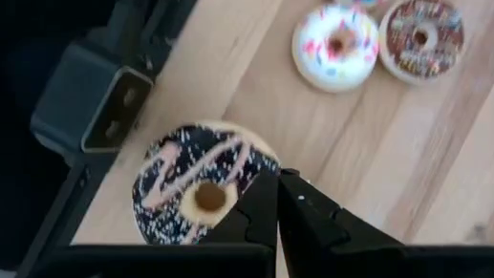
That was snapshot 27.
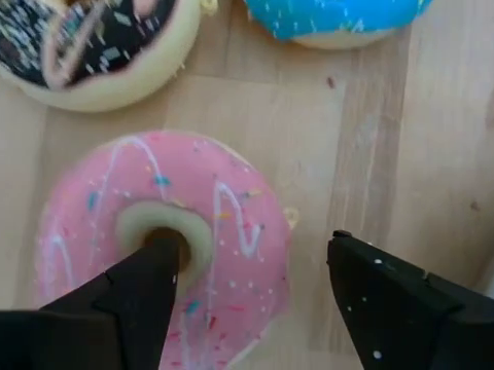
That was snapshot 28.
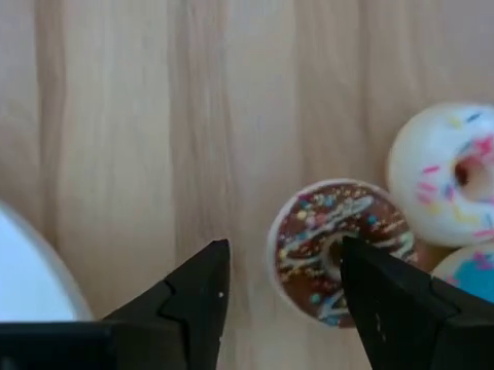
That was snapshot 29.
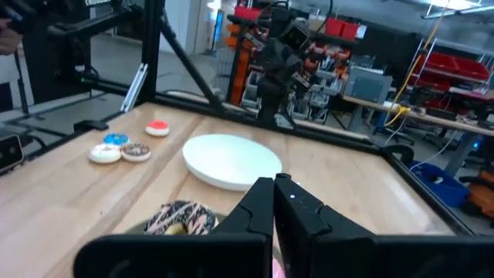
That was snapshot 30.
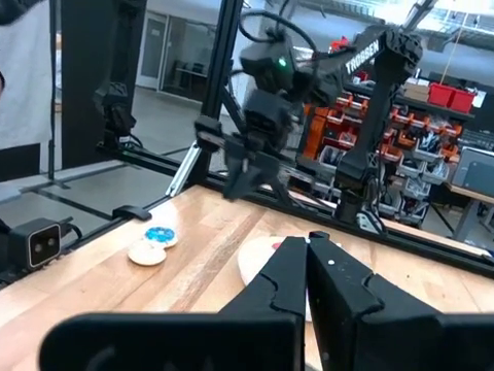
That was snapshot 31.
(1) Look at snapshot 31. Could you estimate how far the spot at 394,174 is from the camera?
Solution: Looks like 83.7 inches.
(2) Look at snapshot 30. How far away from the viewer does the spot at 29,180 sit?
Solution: Looks like 13.2 inches.
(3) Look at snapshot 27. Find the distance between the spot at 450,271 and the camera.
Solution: The spot at 450,271 sits about 1.4 inches away.
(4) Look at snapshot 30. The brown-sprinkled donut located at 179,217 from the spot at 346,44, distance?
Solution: That's roughly 86.6 inches.
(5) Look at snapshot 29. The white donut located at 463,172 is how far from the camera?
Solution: 4.4 inches, roughly.
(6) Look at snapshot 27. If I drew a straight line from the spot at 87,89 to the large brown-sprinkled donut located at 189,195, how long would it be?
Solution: Around 2.6 inches, point to point.
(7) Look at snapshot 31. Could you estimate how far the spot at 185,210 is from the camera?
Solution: Looks like 25.4 inches.
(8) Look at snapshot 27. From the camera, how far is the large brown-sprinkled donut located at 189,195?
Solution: Maybe 6.1 inches.
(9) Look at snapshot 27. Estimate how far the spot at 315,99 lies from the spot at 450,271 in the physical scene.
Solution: About 5.9 inches apart.
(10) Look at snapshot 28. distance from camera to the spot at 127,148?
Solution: Estimated at 3.9 inches.
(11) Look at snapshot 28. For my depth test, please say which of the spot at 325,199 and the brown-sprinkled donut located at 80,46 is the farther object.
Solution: The spot at 325,199 is further.
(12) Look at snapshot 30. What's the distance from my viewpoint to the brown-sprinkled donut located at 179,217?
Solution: 10.6 inches or so.
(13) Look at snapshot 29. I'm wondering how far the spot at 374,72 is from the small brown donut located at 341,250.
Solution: Best guess: 3.0 inches.
